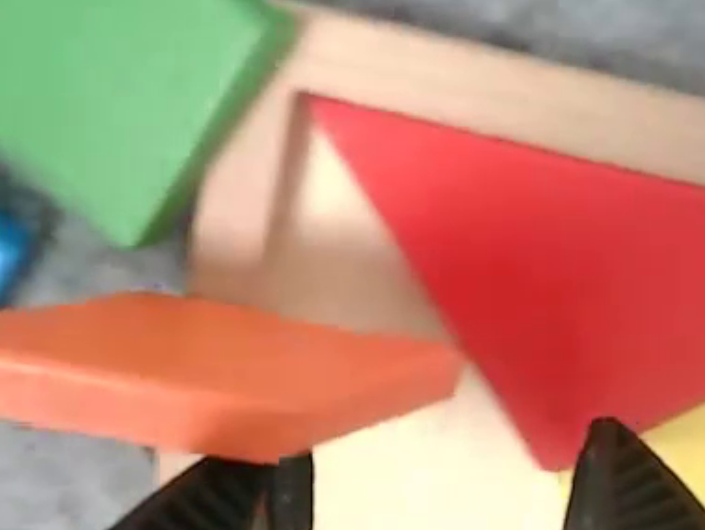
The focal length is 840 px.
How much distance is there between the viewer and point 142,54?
0.351 feet

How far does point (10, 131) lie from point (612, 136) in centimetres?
7.9

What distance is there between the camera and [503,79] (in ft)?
0.35

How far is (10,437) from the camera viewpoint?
14.4 centimetres

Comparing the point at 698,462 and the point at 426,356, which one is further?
the point at 698,462

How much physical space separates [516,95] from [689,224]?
0.03 metres

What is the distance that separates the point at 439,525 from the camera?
0.476 feet

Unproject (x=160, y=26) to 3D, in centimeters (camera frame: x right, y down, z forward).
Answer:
(-2.3, -2.9, 10.6)

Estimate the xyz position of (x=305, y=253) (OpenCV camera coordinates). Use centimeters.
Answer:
(-0.7, -0.2, 12.5)

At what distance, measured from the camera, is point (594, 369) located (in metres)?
0.12

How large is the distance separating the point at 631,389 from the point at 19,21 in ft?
0.32

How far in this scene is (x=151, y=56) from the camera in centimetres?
10.7

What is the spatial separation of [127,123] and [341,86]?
2.8 cm

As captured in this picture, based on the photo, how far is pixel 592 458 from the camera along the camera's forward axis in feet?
0.36

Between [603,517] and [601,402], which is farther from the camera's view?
[601,402]

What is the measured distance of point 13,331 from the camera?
0.09 m

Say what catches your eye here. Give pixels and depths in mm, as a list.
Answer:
- red triangle [592, 279]: 118 mm

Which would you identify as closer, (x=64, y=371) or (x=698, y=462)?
(x=64, y=371)
